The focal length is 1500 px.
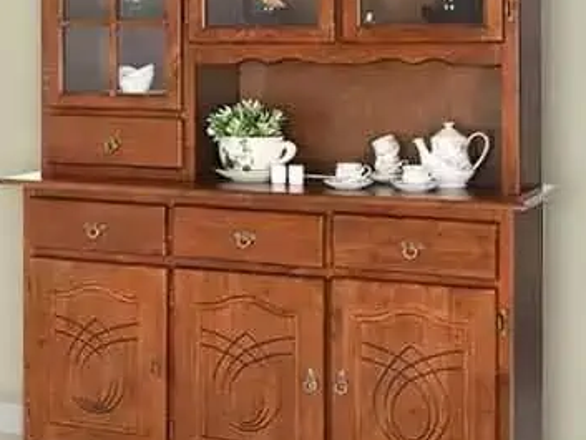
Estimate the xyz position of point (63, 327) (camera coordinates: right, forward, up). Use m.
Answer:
(-0.61, 4.01, -0.29)

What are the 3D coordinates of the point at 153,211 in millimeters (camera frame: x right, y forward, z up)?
(-356, 3851, 21)

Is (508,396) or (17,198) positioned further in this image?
(17,198)

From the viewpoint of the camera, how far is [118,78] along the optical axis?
4.03 meters

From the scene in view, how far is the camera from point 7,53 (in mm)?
4601

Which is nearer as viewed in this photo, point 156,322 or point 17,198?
point 156,322

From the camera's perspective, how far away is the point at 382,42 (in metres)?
3.69

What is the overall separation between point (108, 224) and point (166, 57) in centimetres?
47

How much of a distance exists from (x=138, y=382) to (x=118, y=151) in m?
0.62

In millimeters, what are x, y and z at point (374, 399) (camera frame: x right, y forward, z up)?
(197, 3654, -433)

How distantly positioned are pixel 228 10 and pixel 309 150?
48 cm

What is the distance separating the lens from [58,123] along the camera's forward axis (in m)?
4.11

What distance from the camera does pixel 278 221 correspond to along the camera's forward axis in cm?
371

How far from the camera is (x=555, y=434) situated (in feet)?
13.3

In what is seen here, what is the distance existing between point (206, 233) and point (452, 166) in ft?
2.10

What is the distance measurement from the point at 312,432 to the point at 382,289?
0.41m

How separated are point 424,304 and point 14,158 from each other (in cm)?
162

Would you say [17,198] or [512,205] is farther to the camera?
[17,198]

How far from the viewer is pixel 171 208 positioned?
3829 millimetres

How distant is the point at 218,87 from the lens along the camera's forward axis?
160 inches

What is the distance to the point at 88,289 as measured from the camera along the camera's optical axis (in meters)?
3.96
